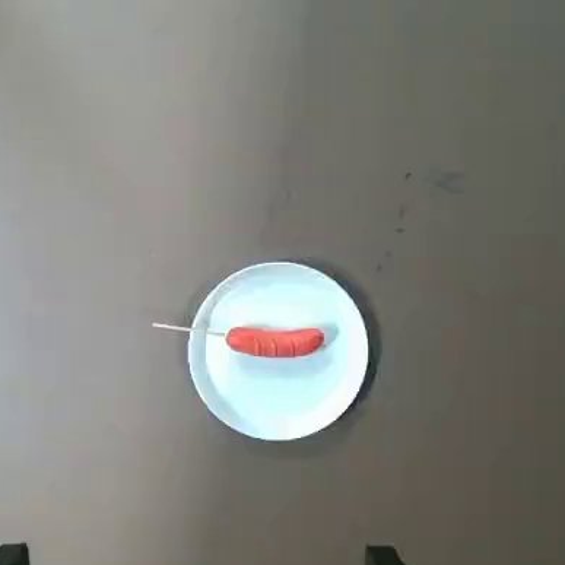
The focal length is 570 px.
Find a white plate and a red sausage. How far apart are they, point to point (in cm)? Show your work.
White plate: pixel (267, 397), depth ≈ 60.2 cm
Red sausage: pixel (254, 342), depth ≈ 56.8 cm
Difference in the image plane ≈ 6.0 cm
Depth difference = 60.2 - 56.8 = 3.4 cm
Straight-line distance = sqrt(difference in the image plane^2 + depth difference^2) = sqrt(6.0^2 + 3.4^2) = 6.9 cm
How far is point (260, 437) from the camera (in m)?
0.595
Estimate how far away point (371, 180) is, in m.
0.577
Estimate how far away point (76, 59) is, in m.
0.576
